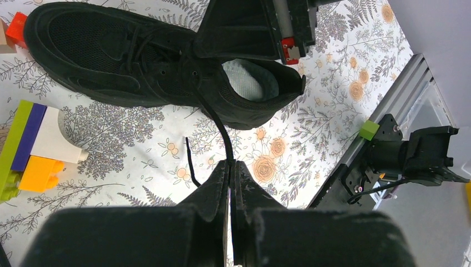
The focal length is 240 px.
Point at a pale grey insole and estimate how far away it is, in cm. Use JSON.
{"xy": [252, 80], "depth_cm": 30.4}
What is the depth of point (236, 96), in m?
0.253
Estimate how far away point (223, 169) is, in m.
0.121
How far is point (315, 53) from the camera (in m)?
0.428
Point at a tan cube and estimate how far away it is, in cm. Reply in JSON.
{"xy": [10, 49], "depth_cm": 23.5}
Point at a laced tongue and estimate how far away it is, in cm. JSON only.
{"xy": [187, 54], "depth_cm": 22.5}
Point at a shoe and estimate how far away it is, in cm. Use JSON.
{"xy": [110, 52], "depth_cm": 21.4}
